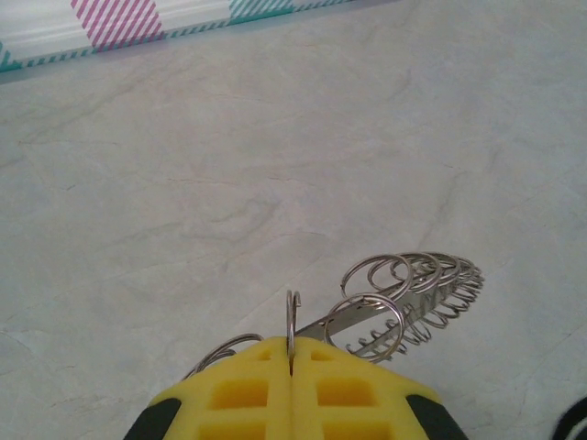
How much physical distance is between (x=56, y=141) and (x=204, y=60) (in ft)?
0.615

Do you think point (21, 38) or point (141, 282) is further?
point (21, 38)

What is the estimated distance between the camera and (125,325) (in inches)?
12.14

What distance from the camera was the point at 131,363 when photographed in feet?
0.974

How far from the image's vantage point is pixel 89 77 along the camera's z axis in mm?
411

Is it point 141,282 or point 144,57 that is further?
point 144,57

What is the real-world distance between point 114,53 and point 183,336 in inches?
13.80

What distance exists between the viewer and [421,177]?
38.2 cm

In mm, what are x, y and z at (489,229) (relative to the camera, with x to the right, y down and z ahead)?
(204, 9, 362)

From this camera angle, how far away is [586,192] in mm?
385

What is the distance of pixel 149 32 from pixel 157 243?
0.938 feet

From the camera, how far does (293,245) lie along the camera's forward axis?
0.345 metres

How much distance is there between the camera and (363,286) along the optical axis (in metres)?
0.333

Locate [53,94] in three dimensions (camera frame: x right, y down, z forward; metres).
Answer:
(-0.263, -0.142, 0.399)

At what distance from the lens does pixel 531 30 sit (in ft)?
1.576

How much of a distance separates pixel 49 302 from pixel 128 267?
0.234 ft

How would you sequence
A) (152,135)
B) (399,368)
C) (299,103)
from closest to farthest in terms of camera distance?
1. (399,368)
2. (152,135)
3. (299,103)
